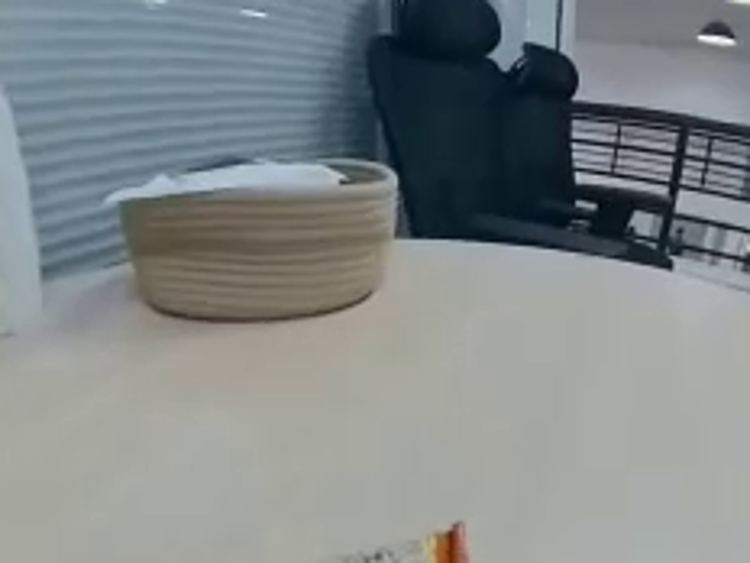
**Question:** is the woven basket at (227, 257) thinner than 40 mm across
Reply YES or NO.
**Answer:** NO

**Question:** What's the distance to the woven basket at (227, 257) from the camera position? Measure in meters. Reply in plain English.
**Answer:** The woven basket at (227, 257) is at a depth of 0.31 m.

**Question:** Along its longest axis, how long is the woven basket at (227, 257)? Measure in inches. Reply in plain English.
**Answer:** Lengthwise, the woven basket at (227, 257) comes in at around 7 in.

